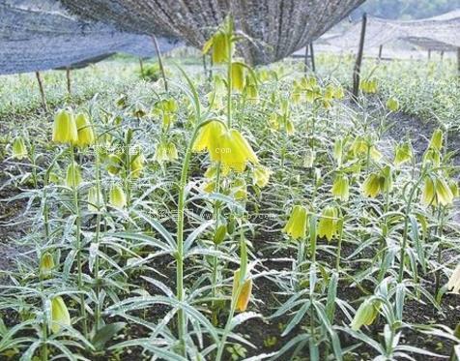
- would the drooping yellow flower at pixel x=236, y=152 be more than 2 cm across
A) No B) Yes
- B
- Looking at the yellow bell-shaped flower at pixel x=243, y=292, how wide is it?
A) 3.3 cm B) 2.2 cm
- B
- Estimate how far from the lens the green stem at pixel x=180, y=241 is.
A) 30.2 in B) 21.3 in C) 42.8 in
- C
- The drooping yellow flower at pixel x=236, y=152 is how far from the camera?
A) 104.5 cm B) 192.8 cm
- A
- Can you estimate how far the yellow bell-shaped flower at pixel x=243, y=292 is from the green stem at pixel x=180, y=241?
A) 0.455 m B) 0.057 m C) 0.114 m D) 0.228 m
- C
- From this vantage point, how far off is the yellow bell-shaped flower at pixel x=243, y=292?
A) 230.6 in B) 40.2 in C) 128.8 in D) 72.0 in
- B
